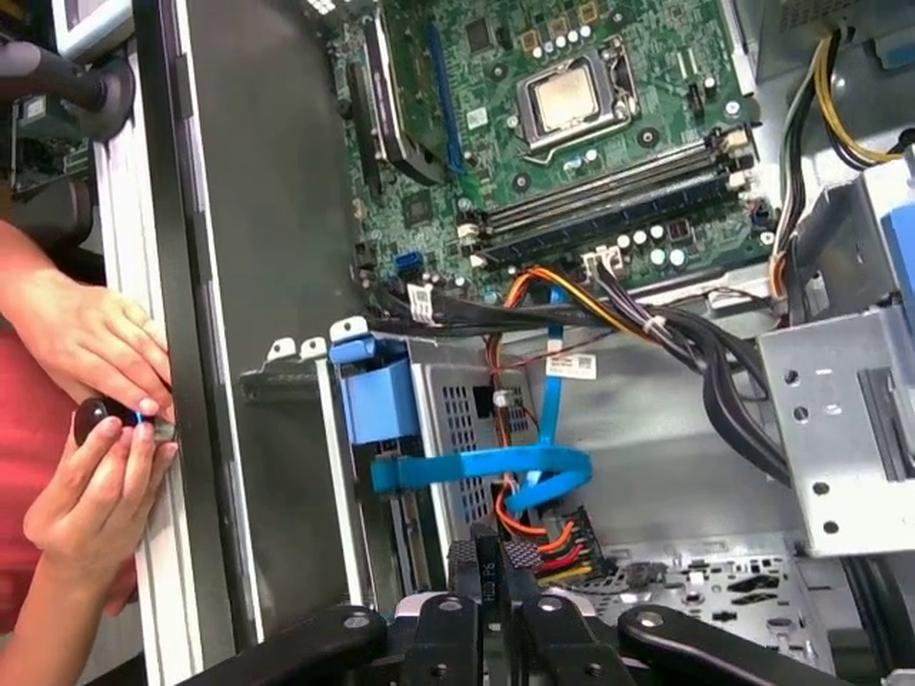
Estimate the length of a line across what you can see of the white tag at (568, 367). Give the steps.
Actual span ≈ 2.4 cm
Endpoints: (546, 367), (595, 367)
Span in the image = 595 − 546 = 49 px
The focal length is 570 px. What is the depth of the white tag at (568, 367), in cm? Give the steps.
Depth = focal length × actual span ÷ span in the image = 570 × 2.4 ÷ 49 = 27.9 cm
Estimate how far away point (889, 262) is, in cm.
14.6
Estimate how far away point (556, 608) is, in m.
0.11
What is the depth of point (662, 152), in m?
0.31
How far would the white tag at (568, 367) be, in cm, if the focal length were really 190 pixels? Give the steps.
Depth = focal length × actual span ÷ span in the image = 190 × 2.4 ÷ 49 = 9.3 cm
